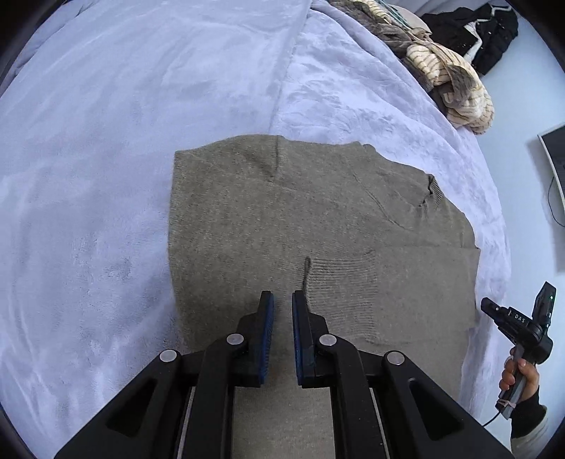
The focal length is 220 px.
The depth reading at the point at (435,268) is 245 mm.
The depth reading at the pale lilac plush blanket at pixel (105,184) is 134 mm.
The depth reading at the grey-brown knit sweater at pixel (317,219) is 189 mm.
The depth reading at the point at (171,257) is 142 mm.
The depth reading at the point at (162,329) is 133 mm.
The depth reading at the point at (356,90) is 262 mm.
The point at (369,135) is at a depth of 243 mm.
